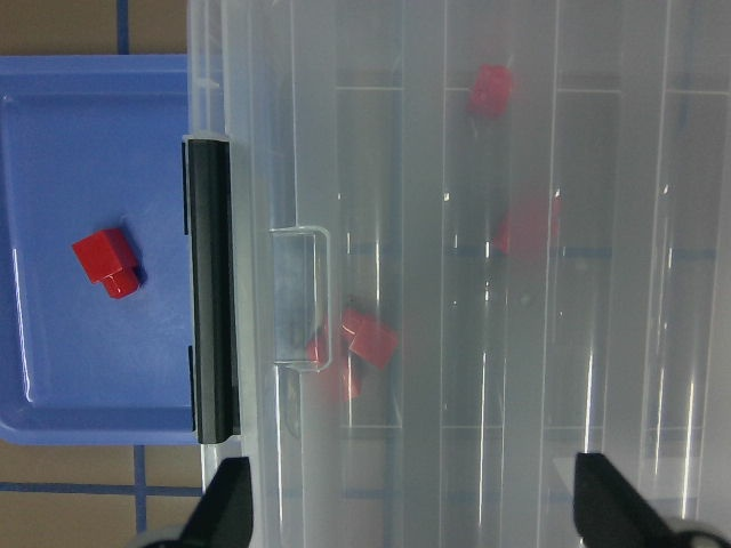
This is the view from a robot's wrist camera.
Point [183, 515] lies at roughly 20 inches from the camera.
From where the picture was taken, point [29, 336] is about 19 inches away.
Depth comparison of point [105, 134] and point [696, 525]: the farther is point [105, 134].
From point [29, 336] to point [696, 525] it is 21 inches.
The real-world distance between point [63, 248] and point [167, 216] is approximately 4 inches.
